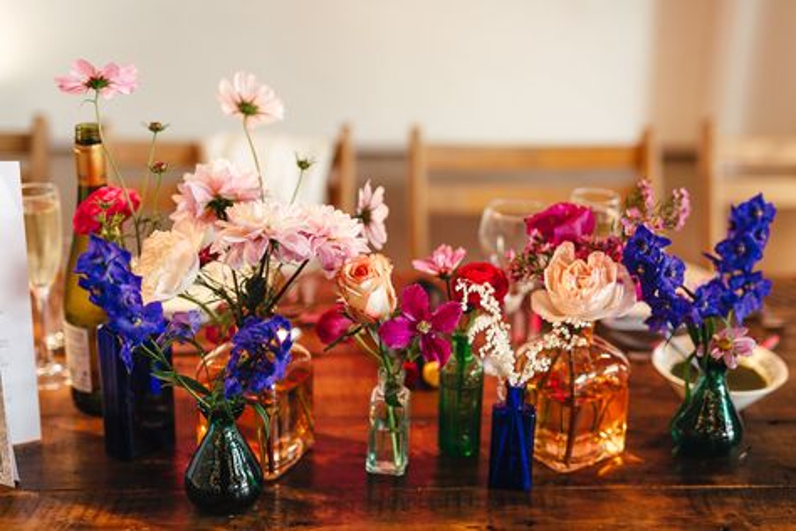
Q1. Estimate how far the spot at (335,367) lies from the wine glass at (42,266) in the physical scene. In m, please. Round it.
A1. about 0.3 m

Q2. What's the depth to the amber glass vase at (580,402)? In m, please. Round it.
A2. about 1.4 m

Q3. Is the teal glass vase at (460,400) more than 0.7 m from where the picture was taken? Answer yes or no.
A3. yes

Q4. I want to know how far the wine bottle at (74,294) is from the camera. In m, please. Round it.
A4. about 1.5 m

